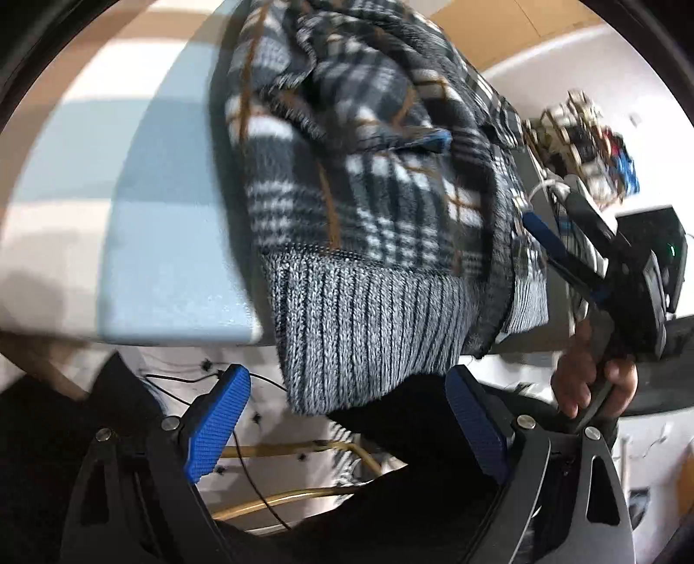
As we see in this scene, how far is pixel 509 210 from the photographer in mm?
173

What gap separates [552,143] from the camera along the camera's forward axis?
2.975 feet

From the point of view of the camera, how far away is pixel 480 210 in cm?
17.0

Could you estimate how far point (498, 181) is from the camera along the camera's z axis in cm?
15.9

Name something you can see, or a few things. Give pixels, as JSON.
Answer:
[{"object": "table", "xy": [174, 260]}]

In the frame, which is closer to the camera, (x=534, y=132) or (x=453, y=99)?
(x=453, y=99)

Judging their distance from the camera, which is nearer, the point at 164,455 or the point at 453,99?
the point at 164,455

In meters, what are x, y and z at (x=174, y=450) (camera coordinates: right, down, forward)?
(-0.049, 0.043, 0.055)

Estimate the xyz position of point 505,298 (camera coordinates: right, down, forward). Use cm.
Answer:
(13.0, 0.2, 19.3)

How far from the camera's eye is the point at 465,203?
0.169 meters

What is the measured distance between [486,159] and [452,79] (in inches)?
4.47

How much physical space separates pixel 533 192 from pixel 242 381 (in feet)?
1.554

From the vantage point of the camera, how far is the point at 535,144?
0.983 meters

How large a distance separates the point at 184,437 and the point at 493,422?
0.308ft

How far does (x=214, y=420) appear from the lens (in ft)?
0.244

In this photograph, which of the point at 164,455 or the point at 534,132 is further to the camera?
the point at 534,132

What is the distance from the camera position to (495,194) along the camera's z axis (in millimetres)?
159

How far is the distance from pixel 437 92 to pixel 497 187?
8.0 cm
